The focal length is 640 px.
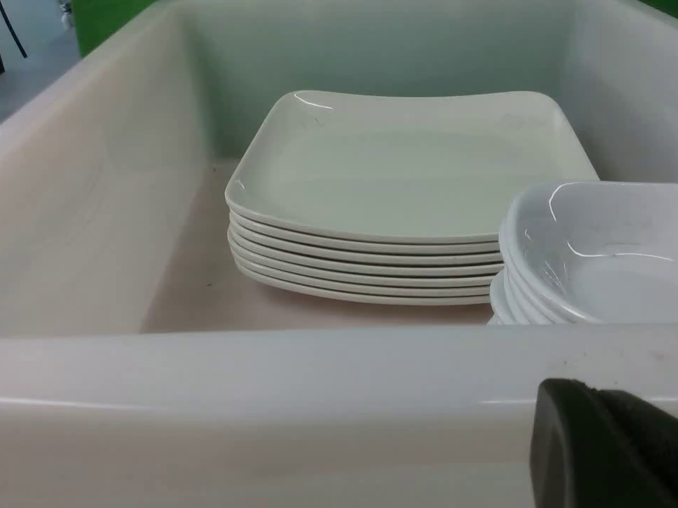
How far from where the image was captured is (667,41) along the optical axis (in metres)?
0.425

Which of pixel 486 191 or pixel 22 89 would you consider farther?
pixel 22 89

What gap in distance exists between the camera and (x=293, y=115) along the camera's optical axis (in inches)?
19.93

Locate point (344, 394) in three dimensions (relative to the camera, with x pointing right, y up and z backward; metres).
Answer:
(0.001, -0.031, -0.142)

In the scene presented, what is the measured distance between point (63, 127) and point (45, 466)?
215mm

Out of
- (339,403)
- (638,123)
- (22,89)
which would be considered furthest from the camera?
(22,89)

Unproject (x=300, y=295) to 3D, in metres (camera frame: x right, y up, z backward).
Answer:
(-0.025, -0.027, -0.414)

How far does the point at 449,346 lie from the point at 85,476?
0.309 feet

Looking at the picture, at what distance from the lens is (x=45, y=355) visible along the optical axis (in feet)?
0.511

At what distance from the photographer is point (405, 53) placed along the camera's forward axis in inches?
22.39

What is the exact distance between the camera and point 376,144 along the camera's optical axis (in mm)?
480

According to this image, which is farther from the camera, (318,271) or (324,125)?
(324,125)

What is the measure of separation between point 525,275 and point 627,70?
310 millimetres

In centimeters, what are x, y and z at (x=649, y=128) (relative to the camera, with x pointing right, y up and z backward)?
(21.5, 8.7, -44.1)

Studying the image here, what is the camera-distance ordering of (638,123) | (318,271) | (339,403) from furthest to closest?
(638,123)
(318,271)
(339,403)

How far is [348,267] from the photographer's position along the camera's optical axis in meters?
0.370

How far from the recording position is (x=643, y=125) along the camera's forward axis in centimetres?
45.0

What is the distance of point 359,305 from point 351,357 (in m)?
0.252

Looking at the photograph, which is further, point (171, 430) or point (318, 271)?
point (318, 271)

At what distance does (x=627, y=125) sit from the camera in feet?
1.541

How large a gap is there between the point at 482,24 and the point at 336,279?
12.11 inches

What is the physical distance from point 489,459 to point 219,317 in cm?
27.8

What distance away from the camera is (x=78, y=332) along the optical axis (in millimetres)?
321
